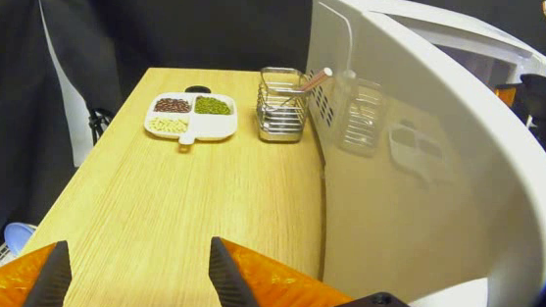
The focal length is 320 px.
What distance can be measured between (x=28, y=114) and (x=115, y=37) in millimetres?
418

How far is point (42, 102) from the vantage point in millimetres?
800

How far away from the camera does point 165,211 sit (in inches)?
15.21

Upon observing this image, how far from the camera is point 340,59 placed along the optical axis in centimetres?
44.1

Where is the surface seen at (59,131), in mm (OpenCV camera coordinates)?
(-764, -75, 937)

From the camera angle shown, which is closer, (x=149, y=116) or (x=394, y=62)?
(x=394, y=62)

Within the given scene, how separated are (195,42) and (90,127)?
571 mm

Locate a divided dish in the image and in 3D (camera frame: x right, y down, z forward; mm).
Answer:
(192,118), at (-149, -75, 566)

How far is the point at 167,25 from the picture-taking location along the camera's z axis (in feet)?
2.645

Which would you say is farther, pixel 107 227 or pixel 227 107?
pixel 227 107

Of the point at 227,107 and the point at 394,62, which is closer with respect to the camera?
the point at 394,62

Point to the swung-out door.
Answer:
(445, 167)

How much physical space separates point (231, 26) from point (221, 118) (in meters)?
0.406

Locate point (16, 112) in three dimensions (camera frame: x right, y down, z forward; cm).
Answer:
(-73.0, -12.2, 67.2)

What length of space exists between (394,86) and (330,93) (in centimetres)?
22.8

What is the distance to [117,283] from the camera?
11.06 inches

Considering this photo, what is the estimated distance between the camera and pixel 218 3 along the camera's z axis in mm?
770

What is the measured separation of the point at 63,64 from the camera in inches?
32.98

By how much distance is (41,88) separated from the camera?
30.54 inches
